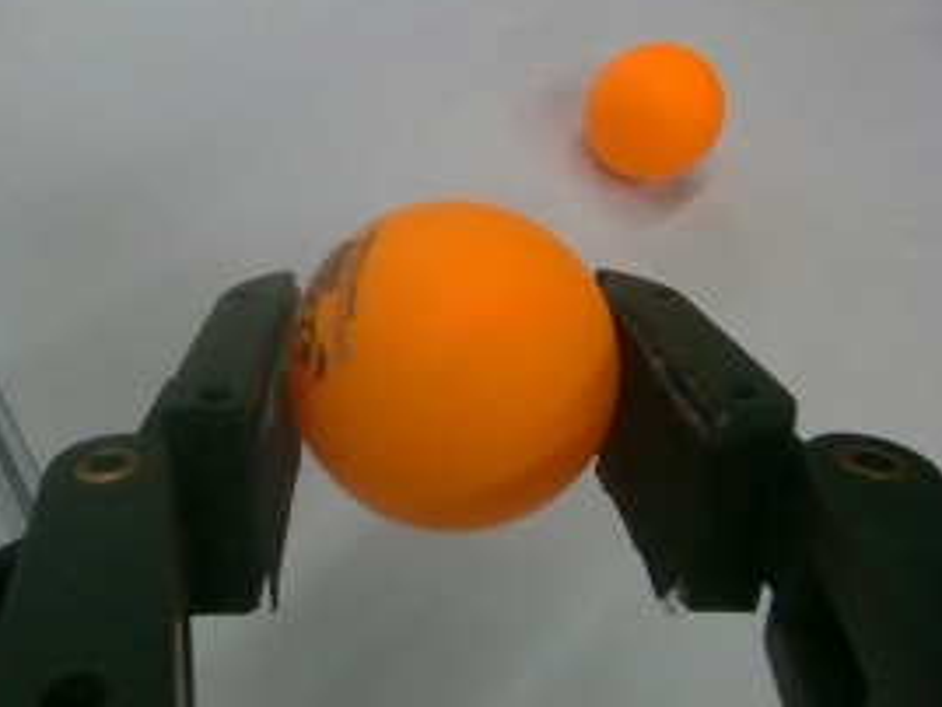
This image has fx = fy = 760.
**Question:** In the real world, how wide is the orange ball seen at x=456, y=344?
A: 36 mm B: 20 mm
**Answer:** A

